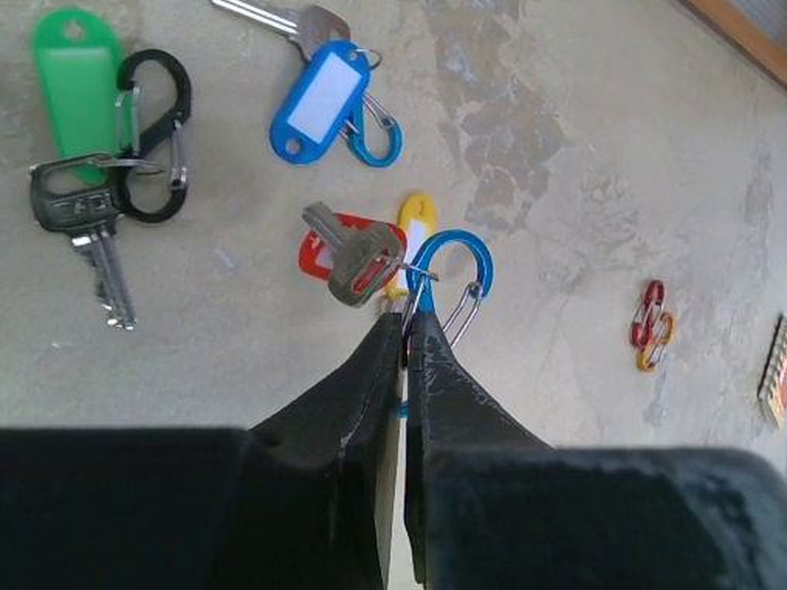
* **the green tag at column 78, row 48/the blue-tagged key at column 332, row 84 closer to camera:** The green tag
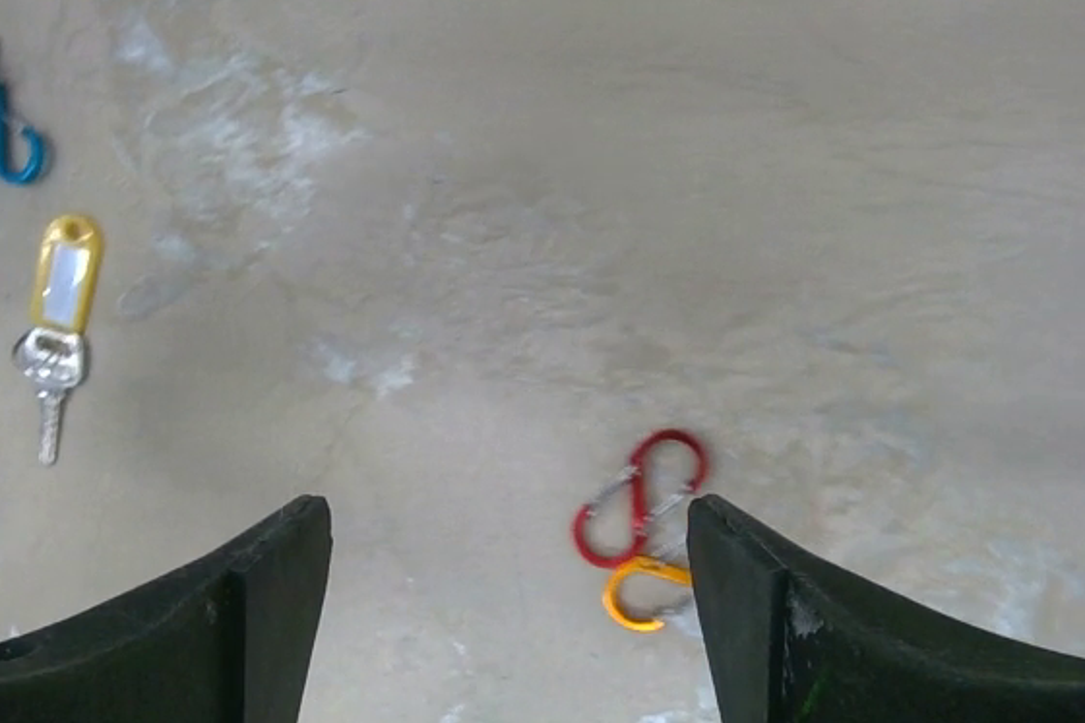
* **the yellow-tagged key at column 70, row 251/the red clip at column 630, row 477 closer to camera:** The red clip
